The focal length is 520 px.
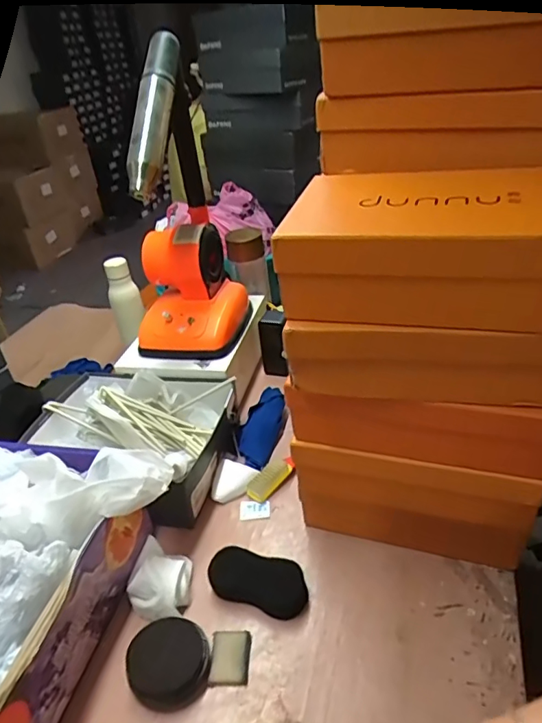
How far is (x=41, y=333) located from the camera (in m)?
1.195

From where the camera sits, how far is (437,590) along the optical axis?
25.61 inches

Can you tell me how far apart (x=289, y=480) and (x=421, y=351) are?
39.0cm

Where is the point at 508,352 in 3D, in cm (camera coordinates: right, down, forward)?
(22.2, -0.8, 48.5)

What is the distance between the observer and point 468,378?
51.2 centimetres

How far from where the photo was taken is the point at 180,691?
560mm

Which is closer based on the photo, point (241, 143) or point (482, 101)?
point (482, 101)

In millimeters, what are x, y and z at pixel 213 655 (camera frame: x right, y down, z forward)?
(-69, 348, 614)

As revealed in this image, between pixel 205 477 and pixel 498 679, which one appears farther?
pixel 205 477

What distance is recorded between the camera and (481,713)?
537 millimetres

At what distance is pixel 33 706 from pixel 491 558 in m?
0.545

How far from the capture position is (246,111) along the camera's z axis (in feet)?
4.147

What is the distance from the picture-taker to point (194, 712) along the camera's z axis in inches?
22.44

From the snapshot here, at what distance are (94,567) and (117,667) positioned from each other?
125mm

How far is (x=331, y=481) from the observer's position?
2.187 ft

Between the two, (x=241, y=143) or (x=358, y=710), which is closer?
(x=358, y=710)

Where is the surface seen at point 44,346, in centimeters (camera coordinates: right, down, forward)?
(-51.6, -3.4, 118.1)

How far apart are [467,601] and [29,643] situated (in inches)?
19.50

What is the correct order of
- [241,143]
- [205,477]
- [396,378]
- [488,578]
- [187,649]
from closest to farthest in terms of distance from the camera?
1. [396,378]
2. [187,649]
3. [488,578]
4. [205,477]
5. [241,143]

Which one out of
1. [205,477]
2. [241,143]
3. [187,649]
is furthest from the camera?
[241,143]

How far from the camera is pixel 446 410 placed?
542 mm

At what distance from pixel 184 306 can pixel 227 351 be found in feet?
0.383

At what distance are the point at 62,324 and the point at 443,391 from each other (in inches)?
38.82
